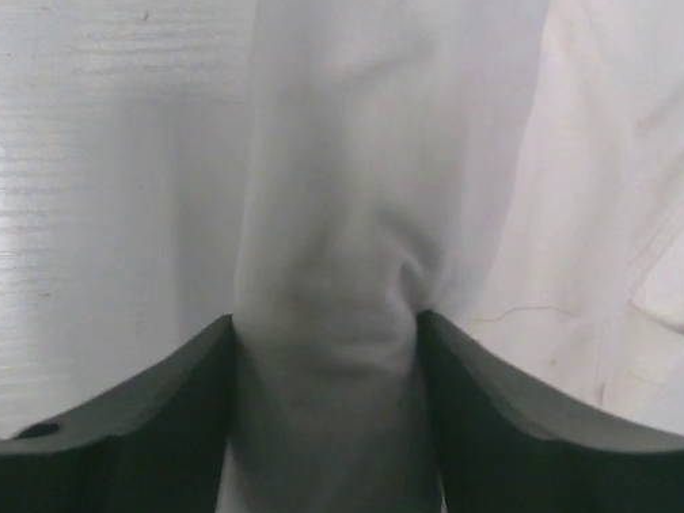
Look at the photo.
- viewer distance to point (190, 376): 4 in.
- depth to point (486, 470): 3 in.
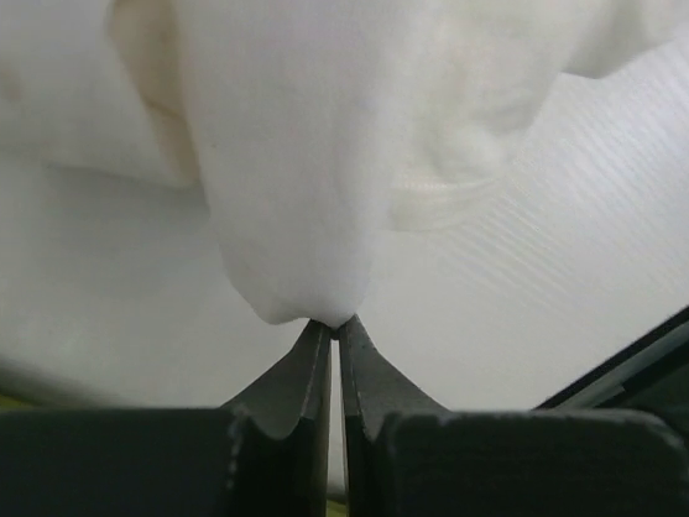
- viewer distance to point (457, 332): 9 in.
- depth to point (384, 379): 4 in.
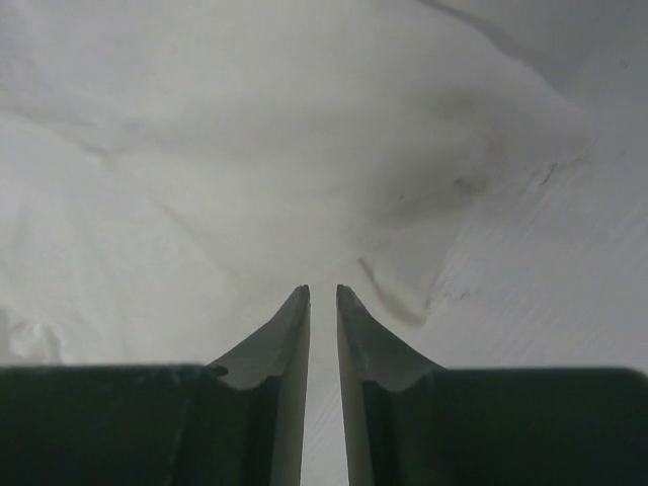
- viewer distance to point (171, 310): 11 in.
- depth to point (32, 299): 13 in.
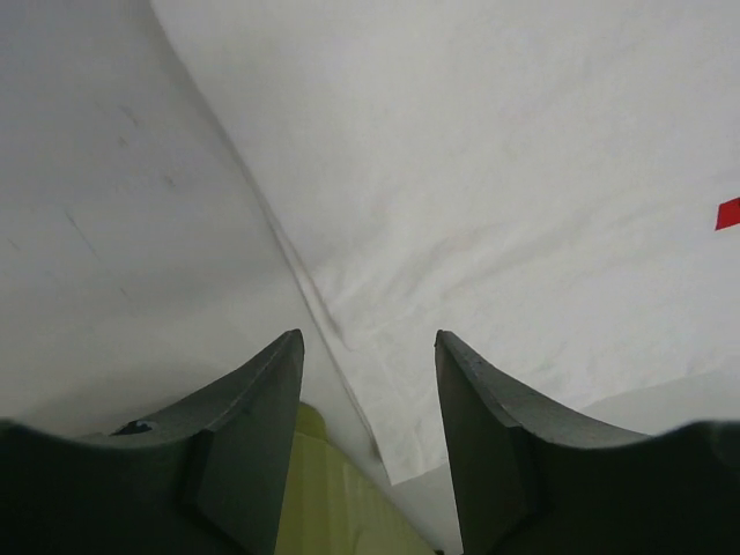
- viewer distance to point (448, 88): 7 in.
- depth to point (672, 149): 8 in.
